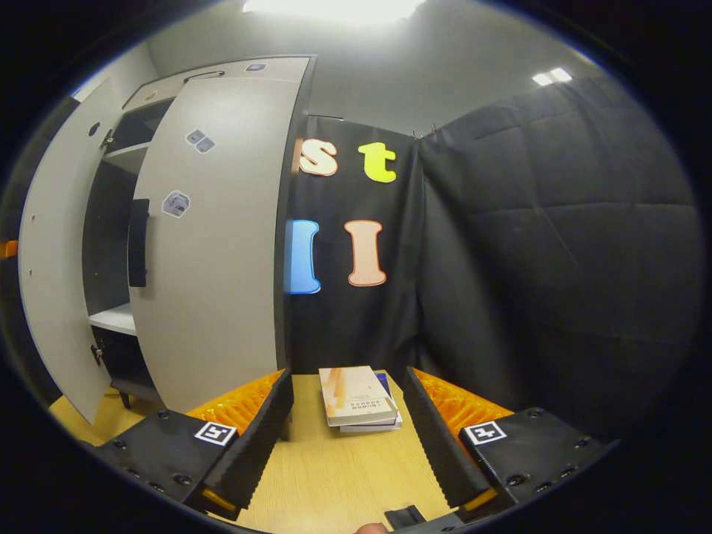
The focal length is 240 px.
Work out which of pixel x=309, y=117 and pixel x=530, y=263 is closer to the camera.
A) pixel x=309, y=117 B) pixel x=530, y=263
Answer:
B
Say the depth of pixel x=237, y=311.
A) 66.5 cm B) 33.8 cm
Answer:
B
How much farther from the viewer is pixel x=351, y=157 than pixel x=183, y=256?
A) 67.3 cm B) 126.5 cm
Answer:
A
From where the camera is, is pixel x=225, y=245 the more distant one compared to pixel x=344, y=314?
A) Yes B) No
Answer:
B
Not the pixel distance, the real one: how far is pixel x=309, y=117 from pixel x=344, y=314?
A) 107.6 cm B) 413.7 cm C) 211.0 cm D) 54.9 cm
Answer:
A
